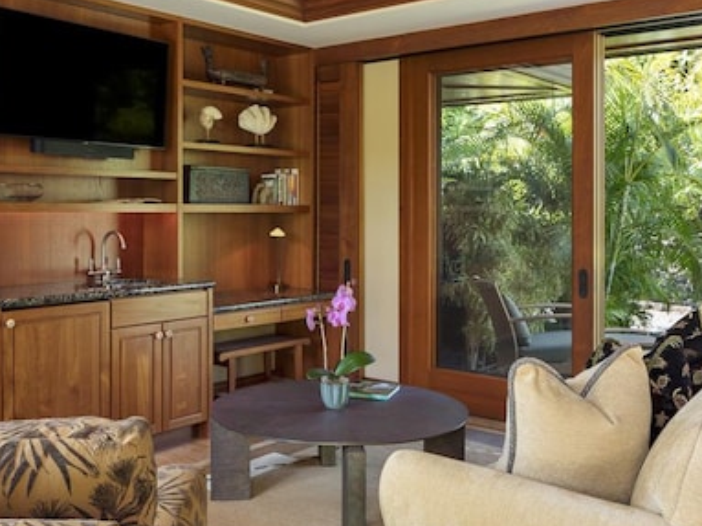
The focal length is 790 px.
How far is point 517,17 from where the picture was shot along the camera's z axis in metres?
4.71

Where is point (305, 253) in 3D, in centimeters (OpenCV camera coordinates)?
(-34, -7, 583)

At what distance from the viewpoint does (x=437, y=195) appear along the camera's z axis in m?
5.32

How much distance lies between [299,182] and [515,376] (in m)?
4.00

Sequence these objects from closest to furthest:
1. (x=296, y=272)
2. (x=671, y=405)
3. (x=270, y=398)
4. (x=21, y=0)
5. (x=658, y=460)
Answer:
(x=658, y=460) → (x=671, y=405) → (x=270, y=398) → (x=21, y=0) → (x=296, y=272)

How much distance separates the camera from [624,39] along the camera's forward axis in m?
4.96

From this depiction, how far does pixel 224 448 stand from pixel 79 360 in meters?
0.99

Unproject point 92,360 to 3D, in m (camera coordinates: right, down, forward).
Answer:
(-1.32, 0.49, 3.98)

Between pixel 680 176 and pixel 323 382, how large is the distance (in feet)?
14.2

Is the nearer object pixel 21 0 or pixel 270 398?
pixel 270 398

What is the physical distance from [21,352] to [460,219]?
2.84 metres

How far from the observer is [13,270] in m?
4.29

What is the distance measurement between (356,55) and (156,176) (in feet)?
5.76

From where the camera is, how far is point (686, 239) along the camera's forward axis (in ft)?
21.2

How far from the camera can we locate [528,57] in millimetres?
4787

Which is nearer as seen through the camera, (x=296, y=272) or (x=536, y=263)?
(x=536, y=263)

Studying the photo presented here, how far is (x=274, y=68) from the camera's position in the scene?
588 cm

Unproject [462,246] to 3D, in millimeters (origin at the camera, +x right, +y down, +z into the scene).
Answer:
(728, -111, 5227)

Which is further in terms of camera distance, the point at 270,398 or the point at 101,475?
the point at 270,398

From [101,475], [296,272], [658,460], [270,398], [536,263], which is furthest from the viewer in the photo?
[296,272]

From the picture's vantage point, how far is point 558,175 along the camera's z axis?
15.7 feet

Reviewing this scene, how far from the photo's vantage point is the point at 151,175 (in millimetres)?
4602

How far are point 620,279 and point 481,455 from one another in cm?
280
